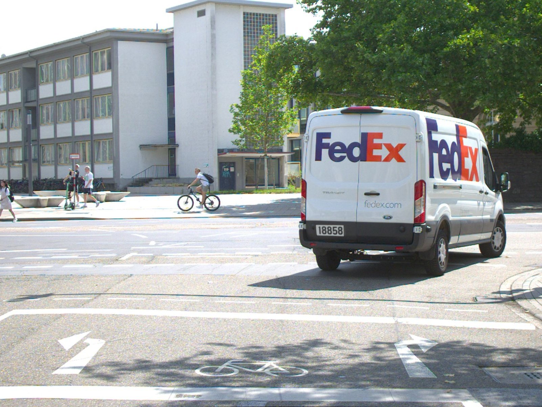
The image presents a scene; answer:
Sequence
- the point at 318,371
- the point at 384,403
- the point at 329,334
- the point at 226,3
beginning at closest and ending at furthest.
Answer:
1. the point at 384,403
2. the point at 318,371
3. the point at 329,334
4. the point at 226,3

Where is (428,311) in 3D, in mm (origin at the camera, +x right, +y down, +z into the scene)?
(1815, 1237, 13348)

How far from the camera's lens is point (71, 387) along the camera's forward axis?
8523mm

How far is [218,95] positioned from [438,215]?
62098 millimetres

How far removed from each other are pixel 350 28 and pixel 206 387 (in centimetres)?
4011

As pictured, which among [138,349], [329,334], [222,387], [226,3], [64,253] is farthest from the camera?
[226,3]

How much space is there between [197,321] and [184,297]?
236cm

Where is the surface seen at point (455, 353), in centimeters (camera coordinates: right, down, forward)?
(164, 132, 1030)

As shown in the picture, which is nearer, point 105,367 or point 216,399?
point 216,399

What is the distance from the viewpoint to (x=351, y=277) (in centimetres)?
1741

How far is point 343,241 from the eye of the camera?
55.7 ft

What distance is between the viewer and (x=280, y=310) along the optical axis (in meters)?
13.4

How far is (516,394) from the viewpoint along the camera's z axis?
838 cm

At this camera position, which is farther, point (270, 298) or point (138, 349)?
point (270, 298)

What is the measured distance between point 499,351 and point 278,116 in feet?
182

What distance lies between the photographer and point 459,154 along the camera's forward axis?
1800 cm

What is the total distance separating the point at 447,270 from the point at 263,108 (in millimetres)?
48912

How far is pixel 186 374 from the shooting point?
9.16 meters

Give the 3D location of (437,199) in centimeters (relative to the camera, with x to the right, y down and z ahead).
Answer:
(243, -5, 1690)

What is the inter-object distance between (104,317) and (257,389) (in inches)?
175

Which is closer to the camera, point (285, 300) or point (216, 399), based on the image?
point (216, 399)

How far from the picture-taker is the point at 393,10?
46.6 m

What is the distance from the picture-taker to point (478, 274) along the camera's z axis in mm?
18046
